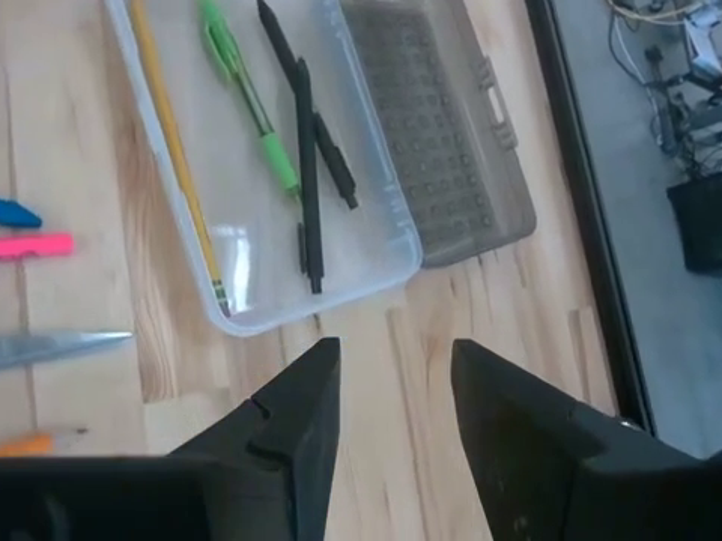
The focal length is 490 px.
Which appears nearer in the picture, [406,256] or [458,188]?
[406,256]

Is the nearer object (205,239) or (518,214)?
(205,239)

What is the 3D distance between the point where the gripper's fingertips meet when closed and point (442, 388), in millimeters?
244

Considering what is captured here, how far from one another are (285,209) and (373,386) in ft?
0.406

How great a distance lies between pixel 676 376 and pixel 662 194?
2.893 ft

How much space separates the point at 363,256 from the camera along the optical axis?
31.6 centimetres

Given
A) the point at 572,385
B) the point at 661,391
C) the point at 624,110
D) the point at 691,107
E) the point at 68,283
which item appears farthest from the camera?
the point at 691,107

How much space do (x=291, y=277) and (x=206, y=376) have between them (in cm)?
7.3

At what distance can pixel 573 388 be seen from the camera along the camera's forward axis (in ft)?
1.382

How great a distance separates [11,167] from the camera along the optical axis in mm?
223

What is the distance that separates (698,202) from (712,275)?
1.208 ft

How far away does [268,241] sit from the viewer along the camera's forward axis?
0.934 ft

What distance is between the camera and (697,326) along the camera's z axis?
2.346 meters

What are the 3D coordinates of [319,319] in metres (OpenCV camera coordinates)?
(-0.025, 0.030, 0.297)

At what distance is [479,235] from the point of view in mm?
382

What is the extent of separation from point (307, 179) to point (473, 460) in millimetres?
228

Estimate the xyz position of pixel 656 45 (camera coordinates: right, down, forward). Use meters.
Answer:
(1.617, -1.232, 2.692)

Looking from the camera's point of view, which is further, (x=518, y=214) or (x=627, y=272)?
(x=627, y=272)

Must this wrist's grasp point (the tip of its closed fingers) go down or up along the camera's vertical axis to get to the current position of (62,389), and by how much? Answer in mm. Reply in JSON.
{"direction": "down", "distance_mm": 35}

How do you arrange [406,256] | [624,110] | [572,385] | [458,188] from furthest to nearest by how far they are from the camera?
[624,110] → [572,385] → [458,188] → [406,256]

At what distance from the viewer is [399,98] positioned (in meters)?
0.364

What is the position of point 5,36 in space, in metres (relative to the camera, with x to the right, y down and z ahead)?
(-0.172, -0.113, 0.232)

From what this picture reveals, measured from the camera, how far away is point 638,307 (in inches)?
82.30

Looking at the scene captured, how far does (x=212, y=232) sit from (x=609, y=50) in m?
2.723

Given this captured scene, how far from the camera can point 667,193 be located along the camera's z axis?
8.012 ft

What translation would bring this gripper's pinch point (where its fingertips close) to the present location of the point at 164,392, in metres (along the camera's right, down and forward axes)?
(-0.106, 0.042, 0.131)

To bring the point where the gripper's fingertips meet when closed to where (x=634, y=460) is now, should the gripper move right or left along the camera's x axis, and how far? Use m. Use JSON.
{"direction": "right", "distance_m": 0.024}
